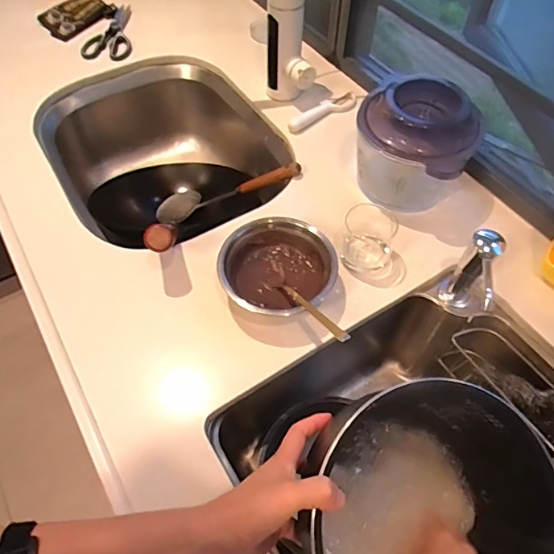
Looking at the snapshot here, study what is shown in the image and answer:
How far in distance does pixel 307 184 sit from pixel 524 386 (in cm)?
42.5

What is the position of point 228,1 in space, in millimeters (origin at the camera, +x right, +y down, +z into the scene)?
(-124, -699, 1163)

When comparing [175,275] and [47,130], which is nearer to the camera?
[175,275]

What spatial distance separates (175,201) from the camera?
0.966 metres

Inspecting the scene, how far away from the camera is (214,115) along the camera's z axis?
1.003 metres

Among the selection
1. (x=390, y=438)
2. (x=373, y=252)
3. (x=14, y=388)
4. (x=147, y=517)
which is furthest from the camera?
(x=14, y=388)

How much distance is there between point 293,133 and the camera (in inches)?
31.93

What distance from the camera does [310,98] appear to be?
88.5 cm

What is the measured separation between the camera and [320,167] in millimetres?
766

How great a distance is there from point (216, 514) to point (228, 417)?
0.734 feet

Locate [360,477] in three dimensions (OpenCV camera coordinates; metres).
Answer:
(0.086, 0.207, 0.475)

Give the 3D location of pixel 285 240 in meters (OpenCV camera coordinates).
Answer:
(0.012, -0.052, 0.658)

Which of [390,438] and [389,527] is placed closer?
[389,527]

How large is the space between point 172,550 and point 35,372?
4.729 ft

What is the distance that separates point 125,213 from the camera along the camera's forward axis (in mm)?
849

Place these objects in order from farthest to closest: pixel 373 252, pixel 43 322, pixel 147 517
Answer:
pixel 373 252 → pixel 43 322 → pixel 147 517

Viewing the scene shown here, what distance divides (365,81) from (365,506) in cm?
77.3

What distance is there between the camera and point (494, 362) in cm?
66.0

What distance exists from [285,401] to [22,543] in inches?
16.23

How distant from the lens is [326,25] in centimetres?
89.0

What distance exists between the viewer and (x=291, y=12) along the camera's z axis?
0.740m

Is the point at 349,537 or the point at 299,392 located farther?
the point at 299,392

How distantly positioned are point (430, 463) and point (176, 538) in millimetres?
281
